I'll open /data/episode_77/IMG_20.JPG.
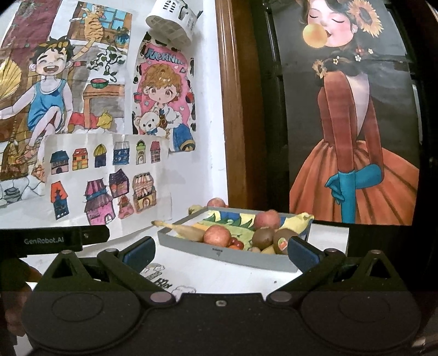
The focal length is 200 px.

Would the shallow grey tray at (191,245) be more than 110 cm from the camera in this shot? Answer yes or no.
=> no
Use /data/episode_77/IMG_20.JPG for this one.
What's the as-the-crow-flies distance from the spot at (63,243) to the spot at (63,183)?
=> 31.2 cm
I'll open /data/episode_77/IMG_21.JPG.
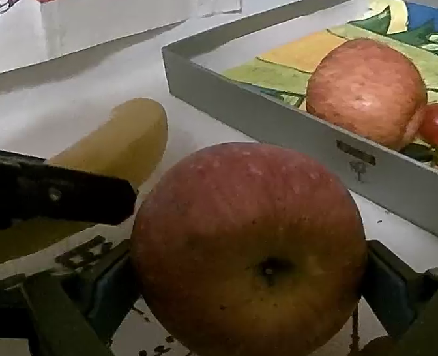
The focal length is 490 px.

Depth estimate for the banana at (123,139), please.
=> 20.6 cm
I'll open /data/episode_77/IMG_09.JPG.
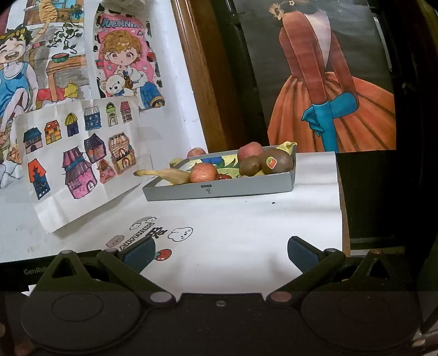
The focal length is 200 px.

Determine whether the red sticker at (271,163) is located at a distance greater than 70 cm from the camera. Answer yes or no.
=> no
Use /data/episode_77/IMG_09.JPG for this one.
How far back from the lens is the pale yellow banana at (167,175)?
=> 40.7 cm
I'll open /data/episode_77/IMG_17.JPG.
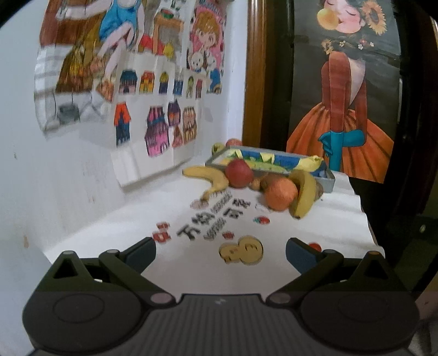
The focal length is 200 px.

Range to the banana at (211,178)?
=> 50.6 cm
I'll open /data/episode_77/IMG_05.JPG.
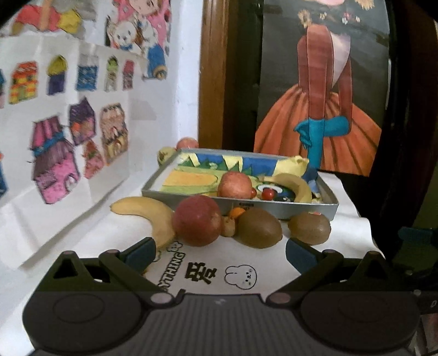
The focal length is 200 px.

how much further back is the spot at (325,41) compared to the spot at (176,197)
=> 23.7 cm
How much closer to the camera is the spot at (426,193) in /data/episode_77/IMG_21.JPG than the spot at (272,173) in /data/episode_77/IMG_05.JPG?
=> 33.0 cm
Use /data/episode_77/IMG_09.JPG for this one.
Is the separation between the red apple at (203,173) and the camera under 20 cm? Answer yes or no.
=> no
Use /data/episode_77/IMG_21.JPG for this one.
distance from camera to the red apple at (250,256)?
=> 10.8 cm
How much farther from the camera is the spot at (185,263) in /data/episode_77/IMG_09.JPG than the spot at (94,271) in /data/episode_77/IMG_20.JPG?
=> 17.4 cm
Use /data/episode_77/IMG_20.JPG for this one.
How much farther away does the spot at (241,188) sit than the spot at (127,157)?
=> 25.2 cm
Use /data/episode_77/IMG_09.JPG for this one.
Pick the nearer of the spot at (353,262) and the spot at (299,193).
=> the spot at (353,262)
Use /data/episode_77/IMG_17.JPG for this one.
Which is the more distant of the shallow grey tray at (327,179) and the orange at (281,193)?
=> the shallow grey tray
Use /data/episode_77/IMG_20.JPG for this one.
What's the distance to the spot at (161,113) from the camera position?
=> 56.9 cm
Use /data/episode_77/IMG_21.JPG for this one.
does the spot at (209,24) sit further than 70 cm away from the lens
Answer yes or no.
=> no
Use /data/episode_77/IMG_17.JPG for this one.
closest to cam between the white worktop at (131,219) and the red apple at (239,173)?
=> the white worktop
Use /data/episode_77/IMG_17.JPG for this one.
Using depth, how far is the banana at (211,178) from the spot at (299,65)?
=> 76.7 cm
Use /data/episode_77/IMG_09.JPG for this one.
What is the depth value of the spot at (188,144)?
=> 76.1 cm
